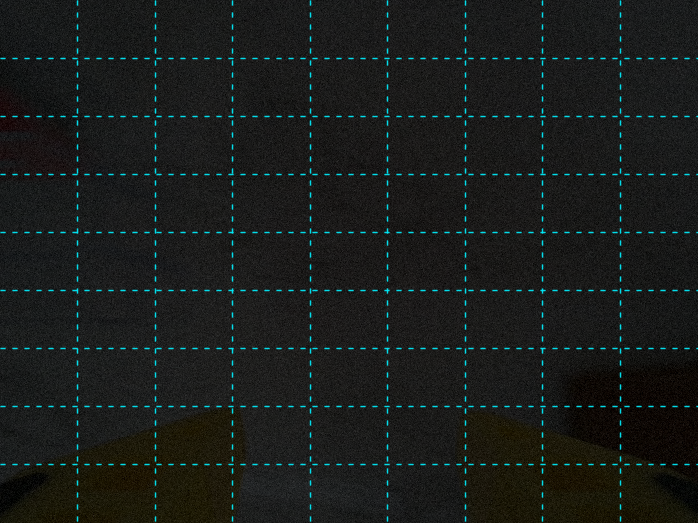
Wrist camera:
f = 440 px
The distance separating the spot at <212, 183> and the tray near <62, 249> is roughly 6.8 centimetres.
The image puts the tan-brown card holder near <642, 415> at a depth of 15.9 centimetres.
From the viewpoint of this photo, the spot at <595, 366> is 16.3 centimetres away.
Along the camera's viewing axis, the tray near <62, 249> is 17.6 centimetres out.
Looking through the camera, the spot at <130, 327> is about 17.4 centimetres away.
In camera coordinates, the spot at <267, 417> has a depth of 17.1 centimetres.
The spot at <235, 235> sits 17.1 centimetres from the camera.
